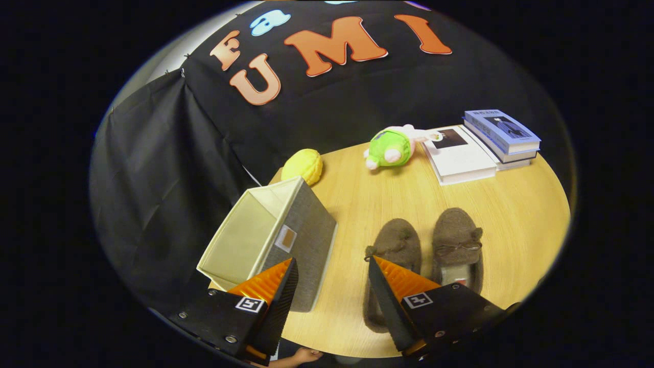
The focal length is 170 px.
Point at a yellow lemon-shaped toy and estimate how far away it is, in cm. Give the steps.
Pixel: (303, 165)
Edge pixels: (285, 162), (321, 169)
Size in the image = √((321 - 285)² + (169 - 162)²) = 37 px
True size ≈ 12.8 cm
Distance = focal length · true size / size in the image = 170 · 12.8 / 37 = 58.8 cm
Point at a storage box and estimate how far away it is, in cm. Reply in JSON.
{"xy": [278, 226], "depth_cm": 22.5}
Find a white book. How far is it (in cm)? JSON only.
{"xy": [462, 162], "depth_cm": 31.3}
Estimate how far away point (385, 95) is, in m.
0.550
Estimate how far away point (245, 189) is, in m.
1.022
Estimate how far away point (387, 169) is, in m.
0.479
